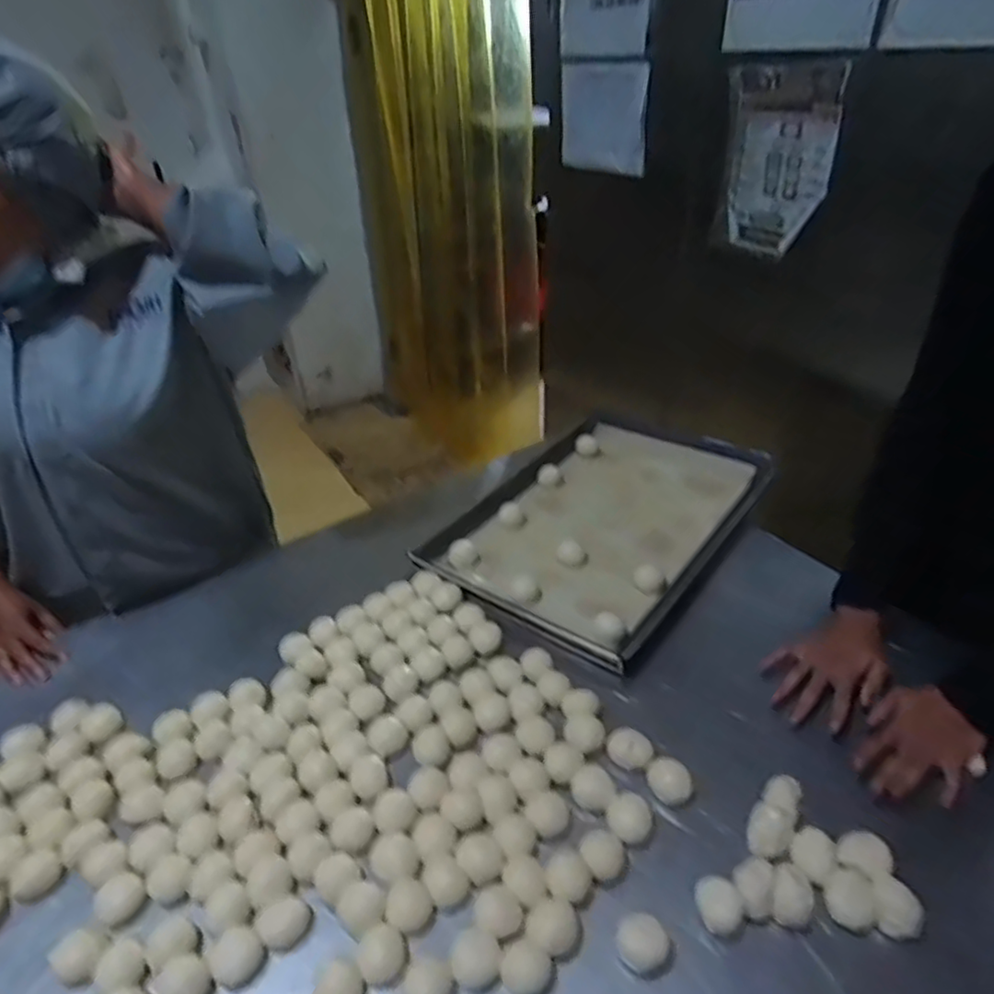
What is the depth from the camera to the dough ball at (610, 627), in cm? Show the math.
Opposite edges: (596, 615), (622, 639)
Physical size across the line of sight ≈ 4.7 cm
Size in the image = √((622 − 596)² + (639 − 615)²) = 35 px
Focal length ≈ 660 px
Distance = focal length × physical size / size in the image = 660 × 4.7 / 35 = 88.6 cm
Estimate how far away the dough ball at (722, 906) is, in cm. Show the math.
Opposite edges: (719, 875), (719, 937)
Physical size across the line of sight ≈ 5.5 cm
Size in the image = 937 − 875 = 62 px
Distance = focal length × physical size / size in the image = 660 × 5.5 / 62 = 58.5 cm
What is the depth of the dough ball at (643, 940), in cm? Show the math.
Opposite edges: (643, 912), (643, 976)
Physical size across the line of sight ≈ 5.6 cm
Size in the image = 976 − 912 = 64 px
Distance = focal length × physical size / size in the image = 660 × 5.6 / 64 = 57.7 cm
